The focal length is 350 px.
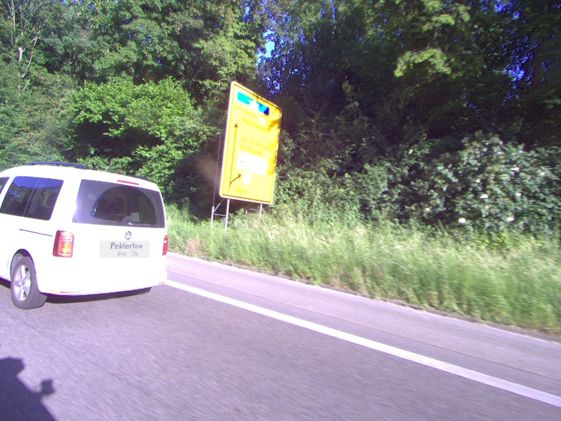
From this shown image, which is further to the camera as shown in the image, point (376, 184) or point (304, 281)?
point (376, 184)

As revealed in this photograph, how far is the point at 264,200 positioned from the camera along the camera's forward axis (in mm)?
14511

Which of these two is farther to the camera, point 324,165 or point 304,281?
point 324,165

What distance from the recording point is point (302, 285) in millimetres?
8493

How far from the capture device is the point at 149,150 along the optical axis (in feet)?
67.5

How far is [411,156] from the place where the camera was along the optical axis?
12889 millimetres

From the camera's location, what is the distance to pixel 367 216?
13.0 m

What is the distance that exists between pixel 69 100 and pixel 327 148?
14.6 m

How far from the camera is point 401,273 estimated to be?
26.3 ft

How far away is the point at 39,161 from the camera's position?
24058 mm

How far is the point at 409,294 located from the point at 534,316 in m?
2.24

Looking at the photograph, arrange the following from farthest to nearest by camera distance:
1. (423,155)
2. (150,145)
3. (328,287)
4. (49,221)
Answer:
(150,145), (423,155), (328,287), (49,221)

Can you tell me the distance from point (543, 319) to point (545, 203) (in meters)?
5.50

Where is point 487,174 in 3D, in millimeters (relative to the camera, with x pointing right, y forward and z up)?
(6526, 10663, 1086)

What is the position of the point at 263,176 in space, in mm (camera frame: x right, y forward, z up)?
(-683, 14310, 1347)

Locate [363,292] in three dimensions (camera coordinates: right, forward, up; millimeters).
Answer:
(1888, 7733, -1788)

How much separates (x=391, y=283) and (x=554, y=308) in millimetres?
2990

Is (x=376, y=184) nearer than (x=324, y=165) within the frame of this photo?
Yes

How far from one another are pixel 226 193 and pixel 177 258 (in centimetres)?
825

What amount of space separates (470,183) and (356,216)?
13.0ft

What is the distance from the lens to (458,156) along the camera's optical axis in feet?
35.6

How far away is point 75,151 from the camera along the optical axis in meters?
22.0

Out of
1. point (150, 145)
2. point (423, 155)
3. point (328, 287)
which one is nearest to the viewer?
point (328, 287)
